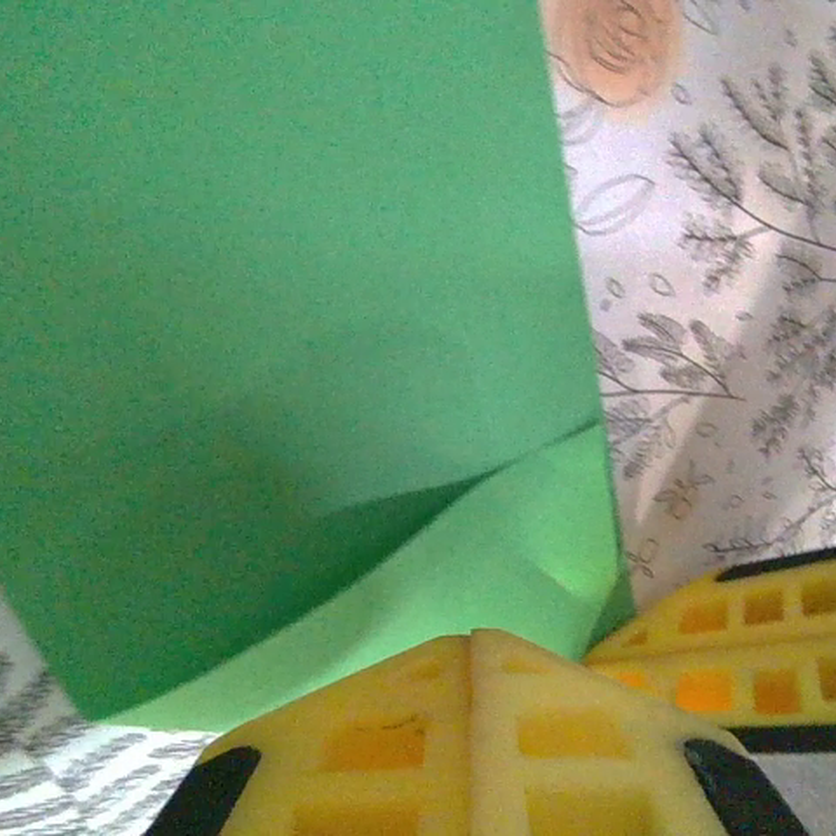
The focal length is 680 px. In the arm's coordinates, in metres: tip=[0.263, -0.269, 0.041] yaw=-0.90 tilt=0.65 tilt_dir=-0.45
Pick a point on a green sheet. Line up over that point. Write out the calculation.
Green sheet: pixel (237, 291)
Spot straight below the gripper: (386, 602)
Gap right in the image ~ -0.020 m
Gap up in the image ~ 0.052 m
Image right, in the arm's axes = (cos(yaw), sin(yaw)) = (cos(-0.90), sin(-0.90)) = (0.622, -0.783)
Image up, in the arm's axes = (-sin(yaw), cos(yaw)) = (0.783, 0.622)
Move = gap right * image right + gap up * image up = -0.020 * (0.622, -0.783) + 0.052 * (0.783, 0.622) = (0.028, 0.048) m
New position = tip + move = (0.263, -0.269) + (0.028, 0.048) = (0.291, -0.221) m
Length of the move = sqrt(0.028**2 + 0.048**2) = 0.056 m
Lined up before the move (within 0.02 m)? 0.056 >= 0.02, so no
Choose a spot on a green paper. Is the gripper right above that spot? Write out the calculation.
Green paper: pixel (519, 558)
Spot straight below the gripper: (386, 602)
Gap right in the image ~ 0.028 m
Gap up in the image ~ 0.002 m
Image right, in the arm's axes = (cos(yaw), sin(yaw)) = (cos(-0.90), sin(-0.90)) = (0.622, -0.783)
Image up, in the arm's axes = (-sin(yaw), cos(yaw)) = (0.783, 0.622)
Move = gap right * image right + gap up * image up = 0.028 * (0.622, -0.783) + 0.002 * (0.783, 0.622) = (0.019, -0.021) m
New position = tip + move = (0.263, -0.269) + (0.019, -0.021) = (0.282, -0.290) m
Length of the move = sqrt(0.019**2 + (-0.021)**2) = 0.028 m
Lined up (within 0.02 m)? 0.028 >= 0.02, so no
